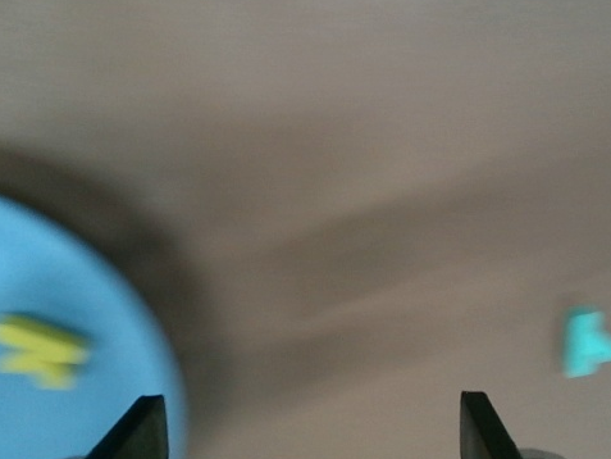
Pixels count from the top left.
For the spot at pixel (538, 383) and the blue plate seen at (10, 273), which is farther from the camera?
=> spot at pixel (538, 383)
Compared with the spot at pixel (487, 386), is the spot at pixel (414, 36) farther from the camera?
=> no
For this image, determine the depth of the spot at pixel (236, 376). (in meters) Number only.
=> 0.230
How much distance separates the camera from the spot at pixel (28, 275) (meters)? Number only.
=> 0.201
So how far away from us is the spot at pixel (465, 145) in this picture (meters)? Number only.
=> 0.199
